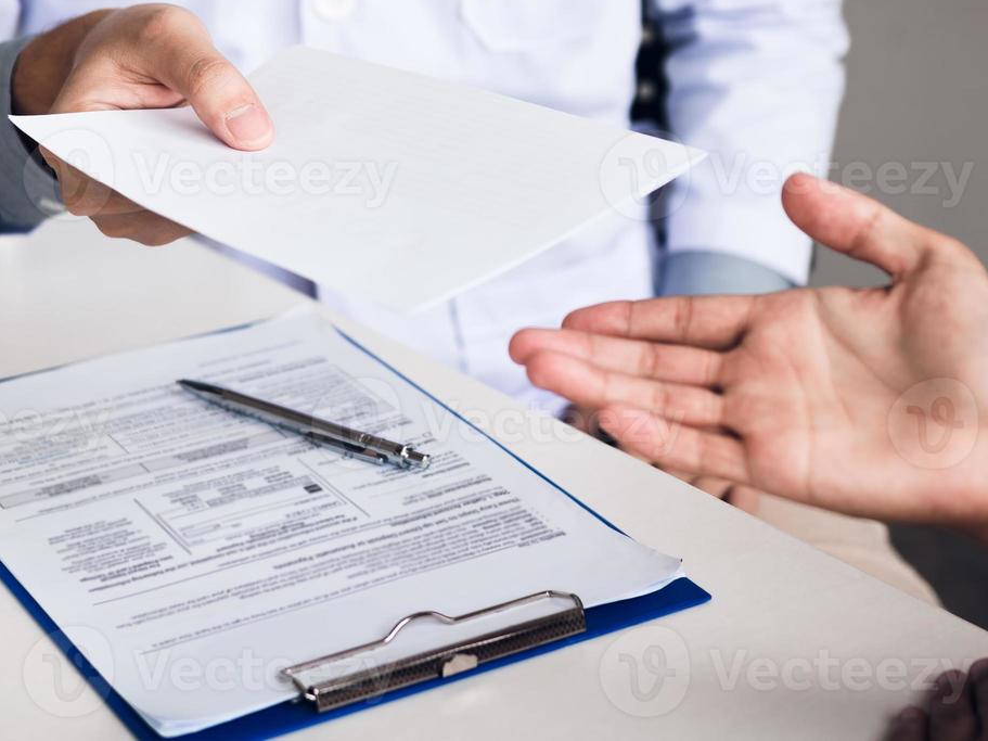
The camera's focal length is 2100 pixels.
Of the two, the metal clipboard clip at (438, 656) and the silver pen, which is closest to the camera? the metal clipboard clip
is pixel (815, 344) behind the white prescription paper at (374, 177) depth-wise yes
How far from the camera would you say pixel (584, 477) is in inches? 34.4 in
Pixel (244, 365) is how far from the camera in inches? 38.1 in
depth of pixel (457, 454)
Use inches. 34.8 in
